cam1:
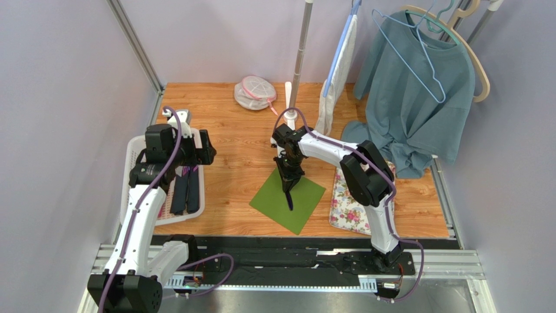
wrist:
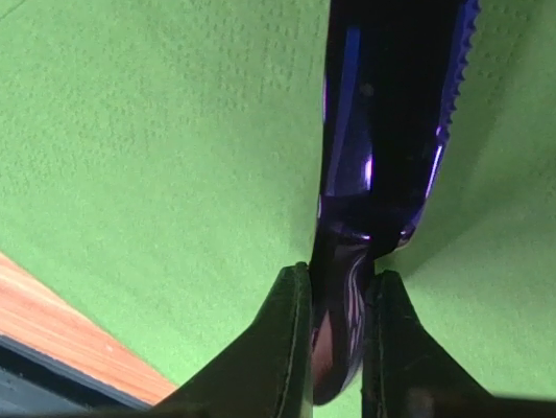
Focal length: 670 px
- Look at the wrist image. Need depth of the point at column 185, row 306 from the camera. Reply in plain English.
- It's roughly 0.201 m from the lens.
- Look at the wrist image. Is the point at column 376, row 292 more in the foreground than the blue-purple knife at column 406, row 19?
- Nope
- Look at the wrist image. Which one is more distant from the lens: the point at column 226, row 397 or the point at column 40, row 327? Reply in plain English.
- My answer is the point at column 40, row 327.
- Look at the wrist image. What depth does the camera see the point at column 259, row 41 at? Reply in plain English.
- 0.116 m, roughly.
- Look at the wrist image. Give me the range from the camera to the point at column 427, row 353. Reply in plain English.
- Approximately 0.095 m.
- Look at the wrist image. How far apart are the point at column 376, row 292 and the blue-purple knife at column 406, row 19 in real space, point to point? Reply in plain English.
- Estimated: 0.057 m.
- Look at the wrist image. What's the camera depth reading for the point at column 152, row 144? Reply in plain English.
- It's about 0.149 m away.
